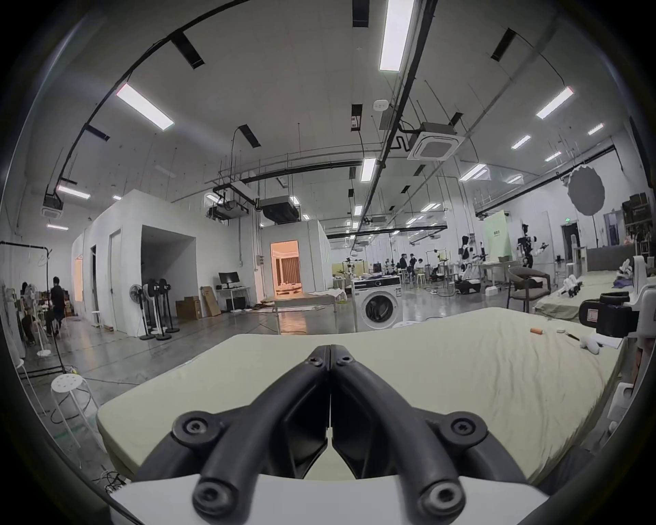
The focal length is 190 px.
What distance is pixel [226, 266] from the camera at in feet? Number only.
20.4
Which is the more distant of pixel [226, 370] and pixel [204, 180]?
pixel [204, 180]
Say the depth of pixel [305, 332]. [feet] Number only.
10.8
what depth is pixel [477, 240] at
[feet] Number only.
20.2
From this vantage point, how far off is pixel [191, 117] in feet? Number only.
11.0
